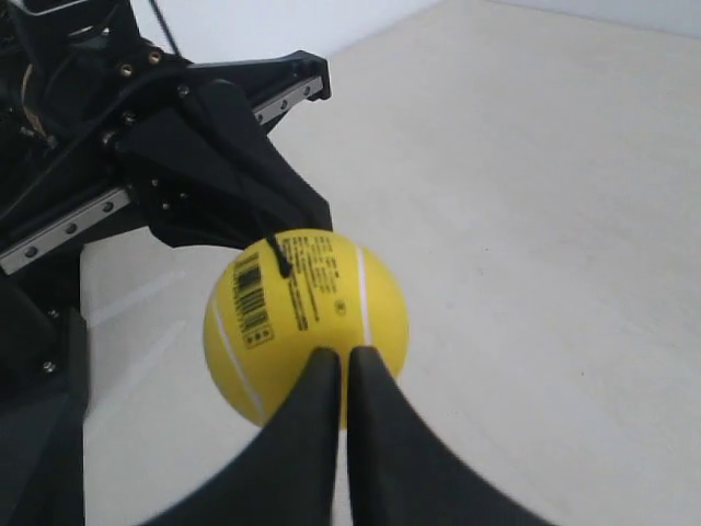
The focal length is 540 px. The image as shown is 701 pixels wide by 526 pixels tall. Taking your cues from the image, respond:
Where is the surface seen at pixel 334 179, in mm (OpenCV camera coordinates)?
(-16, -68, 592)

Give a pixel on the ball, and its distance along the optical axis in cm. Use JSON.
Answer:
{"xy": [301, 302], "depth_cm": 13.1}

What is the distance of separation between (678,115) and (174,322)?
1.612ft

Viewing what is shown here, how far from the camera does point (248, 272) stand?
141 millimetres

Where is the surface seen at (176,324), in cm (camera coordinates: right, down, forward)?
(-15.1, 7.3, 47.6)

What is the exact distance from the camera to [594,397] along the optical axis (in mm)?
310

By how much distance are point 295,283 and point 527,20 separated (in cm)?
77.7

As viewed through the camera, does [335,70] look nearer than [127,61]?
No

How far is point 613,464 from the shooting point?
0.916 ft

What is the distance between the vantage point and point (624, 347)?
0.329 m

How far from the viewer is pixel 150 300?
20.28 inches

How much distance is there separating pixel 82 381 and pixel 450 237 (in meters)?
0.323

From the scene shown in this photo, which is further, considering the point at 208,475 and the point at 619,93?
the point at 619,93

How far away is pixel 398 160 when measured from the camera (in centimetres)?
58.3

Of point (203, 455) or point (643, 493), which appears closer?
point (643, 493)

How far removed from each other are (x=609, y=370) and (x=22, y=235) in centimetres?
30.7

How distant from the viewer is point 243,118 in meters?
0.191

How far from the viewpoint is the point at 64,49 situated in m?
0.219
